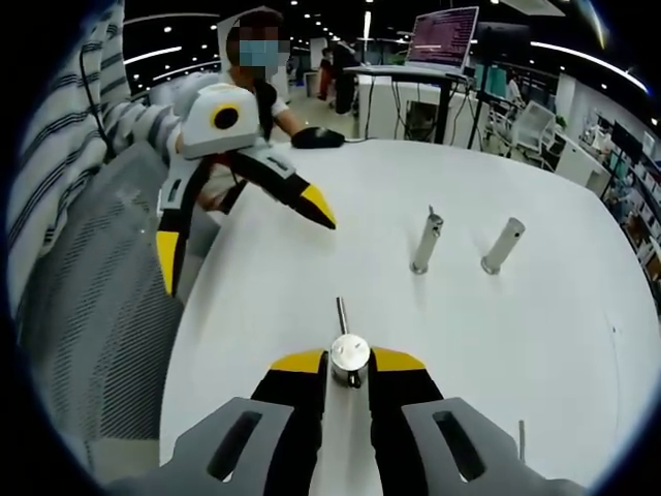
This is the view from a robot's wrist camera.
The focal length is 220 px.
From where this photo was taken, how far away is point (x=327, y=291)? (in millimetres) Point (x=327, y=291) sits about 194 millimetres away.
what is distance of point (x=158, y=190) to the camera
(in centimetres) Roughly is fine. Estimated at 18 centimetres.
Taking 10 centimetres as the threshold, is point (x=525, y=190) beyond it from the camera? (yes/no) yes
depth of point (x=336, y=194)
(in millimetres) That's 291 millimetres.
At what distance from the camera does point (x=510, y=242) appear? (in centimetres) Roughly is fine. 16 centimetres from the camera.
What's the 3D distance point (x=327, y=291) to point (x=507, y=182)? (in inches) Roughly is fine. Around 16 inches.
